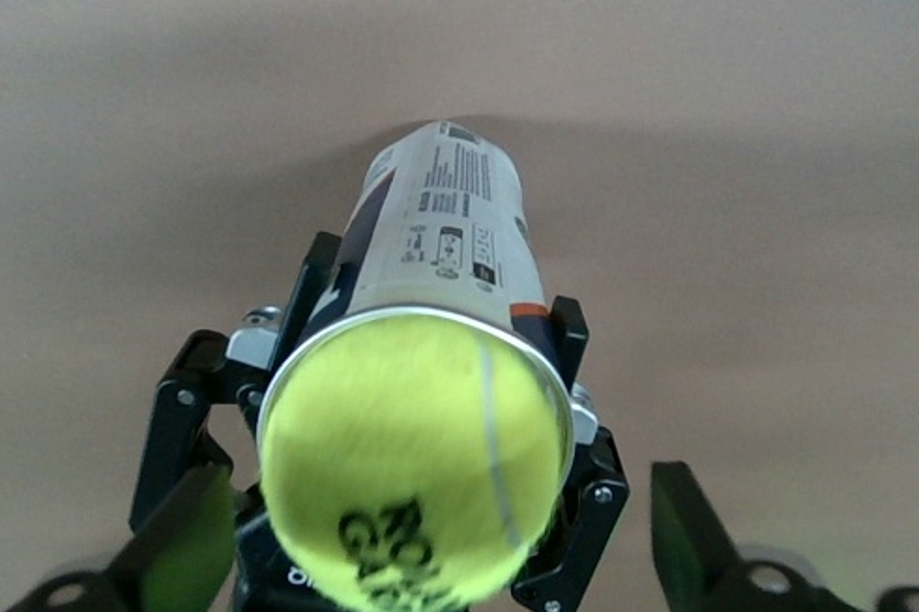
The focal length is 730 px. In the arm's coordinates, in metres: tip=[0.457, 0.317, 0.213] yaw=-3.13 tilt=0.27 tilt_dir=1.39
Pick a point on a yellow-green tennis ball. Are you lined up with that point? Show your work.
Yellow-green tennis ball: at (412, 438)
Going straight down, the gripper lands at: (441, 476)
Offset right in the image ≈ -0.006 m
Offset up in the image ≈ 0.014 m
Image right, in the arm's axes = (cos(yaw), sin(yaw)) = (cos(-3.13), sin(-3.13)) = (-1.000, -0.012)
Image up, in the arm's axes = (-sin(yaw), cos(yaw)) = (0.012, -1.000)
Move = offset right * image right + offset up * image up = -0.006 * (-1.000, -0.012) + 0.014 * (0.012, -1.000) = (0.006, -0.014) m
Target = tip + move = (0.457, 0.317) + (0.006, -0.014) = (0.463, 0.303) m
Distance to move = sqrt(0.006^2 + (-0.014)^2) = 0.015 m
Lined up (within 0.02 m)? 0.015 < 0.02, so yes
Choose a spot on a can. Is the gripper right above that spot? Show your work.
Can: at (437, 242)
Going straight down, the gripper lands at: (441, 476)
Offset right in the image ≈ -0.005 m
Offset up in the image ≈ 0.037 m
Image right, in the arm's axes = (cos(yaw), sin(yaw)) = (cos(-3.13), sin(-3.13)) = (-1.000, -0.012)
Image up, in the arm's axes = (-sin(yaw), cos(yaw)) = (0.012, -1.000)
Move = offset right * image right + offset up * image up = -0.005 * (-1.000, -0.012) + 0.037 * (0.012, -1.000) = (0.005, -0.037) m
Target = tip + move = (0.457, 0.317) + (0.005, -0.037) = (0.462, 0.280) m
Distance to move = sqrt(0.005^2 + (-0.037)^2) = 0.037 m
Lined up (within 0.02 m)? 0.037 >= 0.02, so no
